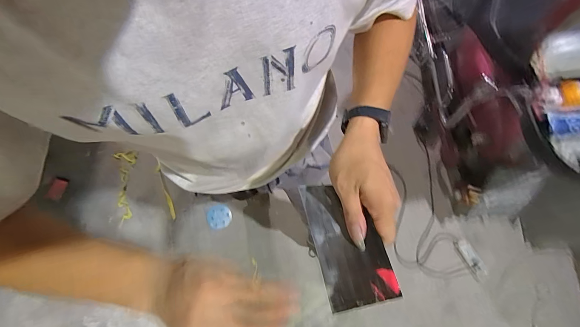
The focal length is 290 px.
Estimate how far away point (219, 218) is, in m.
1.419
